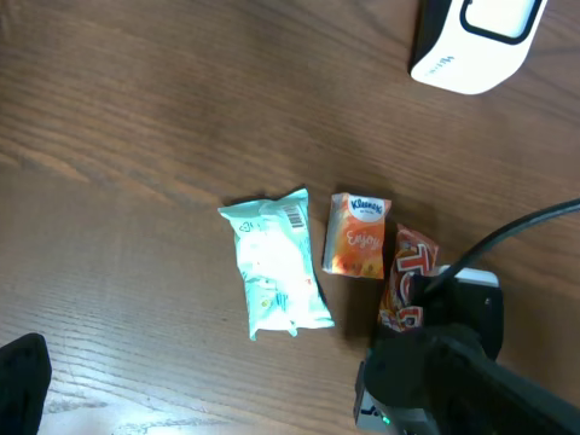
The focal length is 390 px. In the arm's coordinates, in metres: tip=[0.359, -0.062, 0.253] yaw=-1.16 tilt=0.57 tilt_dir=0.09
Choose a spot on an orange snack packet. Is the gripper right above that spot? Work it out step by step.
Orange snack packet: at (353, 259)
Going straight down, the gripper lands at: (174, 279)
Error right in the picture ≈ 0.154 m
Error up in the picture ≈ 0.019 m
Picture right, in the arm's axes = (cos(yaw), sin(yaw)) = (cos(-1.16), sin(-1.16)) = (0.399, -0.917)
Picture up, in the arm's axes = (-sin(yaw), cos(yaw)) = (0.917, 0.399)
Move = error right · picture right + error up · picture up = 0.154 · (0.399, -0.917) + 0.019 · (0.917, 0.399) = (0.079, -0.134) m
Target = tip + move = (0.359, -0.062) + (0.079, -0.134) = (0.438, -0.196) m
Length of the move = √(0.079² + (-0.134)²) = 0.156 m
Lined up (within 0.02 m)? 0.156 ≥ 0.02, so no
